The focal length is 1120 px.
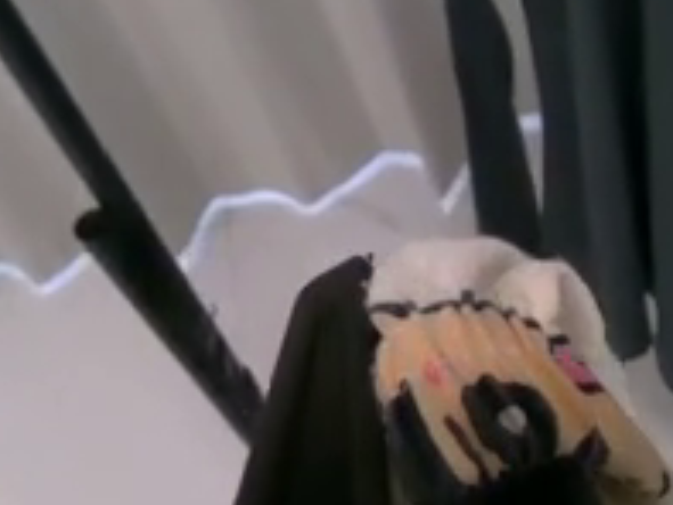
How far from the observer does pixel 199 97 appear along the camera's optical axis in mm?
1454

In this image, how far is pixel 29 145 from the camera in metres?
1.461

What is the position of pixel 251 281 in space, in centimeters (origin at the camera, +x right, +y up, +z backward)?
(-12.0, -4.1, -155.4)

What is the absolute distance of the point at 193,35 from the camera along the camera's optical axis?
1.366m

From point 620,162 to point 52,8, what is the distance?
2.601ft

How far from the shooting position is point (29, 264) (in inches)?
63.76

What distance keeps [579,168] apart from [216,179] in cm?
87.1

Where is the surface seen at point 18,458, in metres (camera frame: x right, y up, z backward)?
(-0.431, -0.280, -1.481)

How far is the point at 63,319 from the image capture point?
159.7 cm

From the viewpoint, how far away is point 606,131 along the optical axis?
2.348 feet

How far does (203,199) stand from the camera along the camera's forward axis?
159.8cm

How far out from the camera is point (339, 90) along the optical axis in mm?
1476

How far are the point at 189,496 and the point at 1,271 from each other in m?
0.510

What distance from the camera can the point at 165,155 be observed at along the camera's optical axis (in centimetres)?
151.6

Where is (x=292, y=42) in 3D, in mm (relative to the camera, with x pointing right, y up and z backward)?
(-56, 259, -1397)
